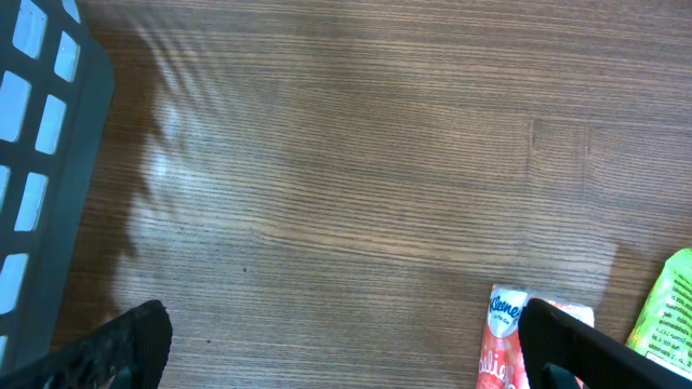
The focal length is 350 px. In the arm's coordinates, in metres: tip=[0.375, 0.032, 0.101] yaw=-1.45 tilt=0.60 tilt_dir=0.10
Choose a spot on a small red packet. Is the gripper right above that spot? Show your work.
Small red packet: at (501, 363)
Going straight down, the gripper lands at: (344, 280)
Error right in the image ≈ 0.079 m
Error up in the image ≈ -0.038 m
Image right, in the arm's axes = (cos(yaw), sin(yaw)) = (cos(-1.45), sin(-1.45)) = (0.121, -0.993)
Image up, in the arm's axes = (-sin(yaw), cos(yaw)) = (0.993, 0.121)
Move = error right · image right + error up · image up = 0.079 · (0.121, -0.993) + (-0.038) · (0.993, 0.121) = (-0.028, -0.083) m
New position = tip + move = (0.375, 0.032) + (-0.028, -0.083) = (0.347, -0.051) m
Distance to move = √((-0.028)² + (-0.083)²) = 0.088 m
Lined up (within 0.02 m)? 0.088 ≥ 0.02, so no
